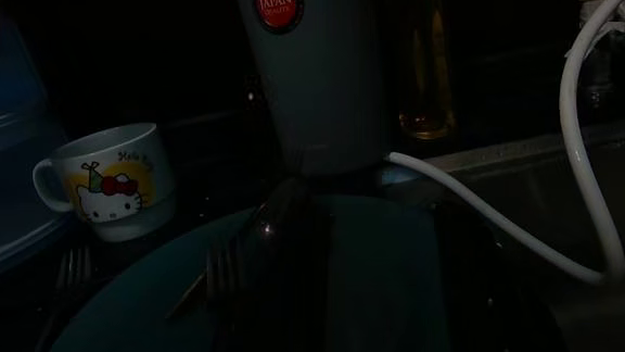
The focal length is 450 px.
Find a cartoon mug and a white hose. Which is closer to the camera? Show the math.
Cartoon mug: pixel (114, 172), depth ≈ 34.1 cm
White hose: pixel (597, 205), depth ≈ 27.2 cm
Compare the depths: 27.2 < 34.1
Closer: white hose
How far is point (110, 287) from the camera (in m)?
0.266
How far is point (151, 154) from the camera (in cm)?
36.2
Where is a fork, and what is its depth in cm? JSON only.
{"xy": [76, 262], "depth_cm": 33.1}
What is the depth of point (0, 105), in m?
0.386
